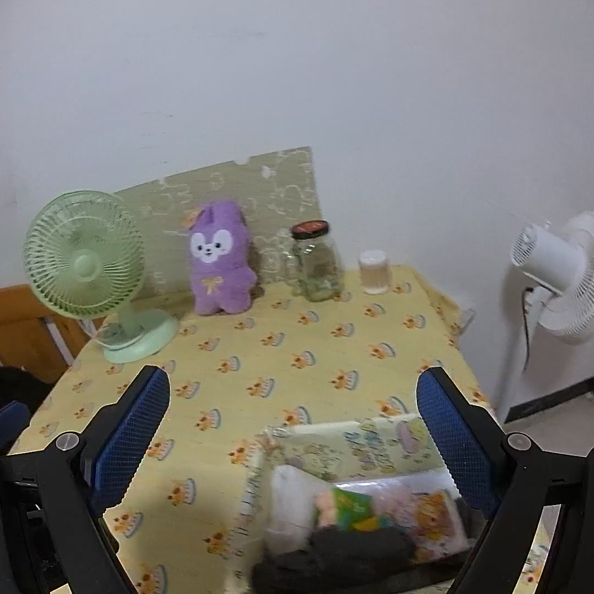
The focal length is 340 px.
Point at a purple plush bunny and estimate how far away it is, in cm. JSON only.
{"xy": [222, 279], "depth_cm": 64.1}
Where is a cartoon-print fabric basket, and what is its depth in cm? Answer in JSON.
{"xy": [372, 446], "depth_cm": 25.7}
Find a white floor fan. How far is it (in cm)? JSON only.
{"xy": [581, 266], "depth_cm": 49.8}
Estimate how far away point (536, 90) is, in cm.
54.1
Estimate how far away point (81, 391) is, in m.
0.500
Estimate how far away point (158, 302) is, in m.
0.758
